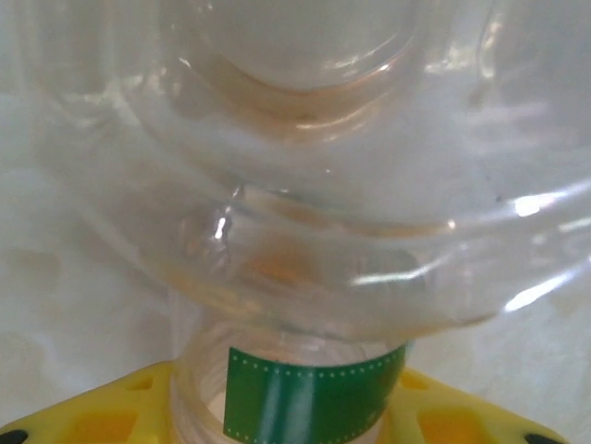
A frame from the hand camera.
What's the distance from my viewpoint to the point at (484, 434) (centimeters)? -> That's 6.4 cm.
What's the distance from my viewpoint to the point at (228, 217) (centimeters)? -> That's 9.1 cm.
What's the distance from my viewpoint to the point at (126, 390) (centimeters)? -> That's 7.5 cm.
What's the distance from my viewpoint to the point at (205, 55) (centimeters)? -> That's 7.8 cm.
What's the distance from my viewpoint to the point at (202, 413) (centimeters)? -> That's 6.7 cm.
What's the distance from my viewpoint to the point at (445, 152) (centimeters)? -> That's 9.1 cm.
